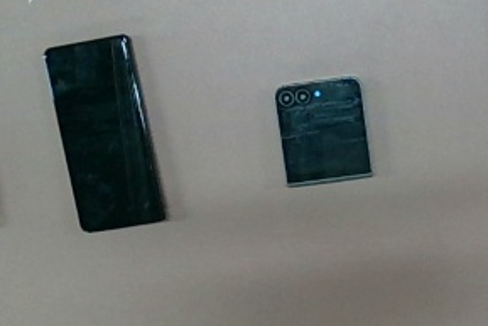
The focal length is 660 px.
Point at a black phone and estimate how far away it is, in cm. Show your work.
Pixel: (93, 71)
Edges: (85, 40), (124, 227)
Size in the image = √((124 − 85)² + (227 − 40)²) = 191 px
Actual size ≈ 15.7 cm
Depth = focal length × actual size / size in the image = 660 × 15.7 / 191 = 54.3 cm
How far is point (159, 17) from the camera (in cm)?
53.3
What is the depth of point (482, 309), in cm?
57.0
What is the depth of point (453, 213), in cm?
55.7
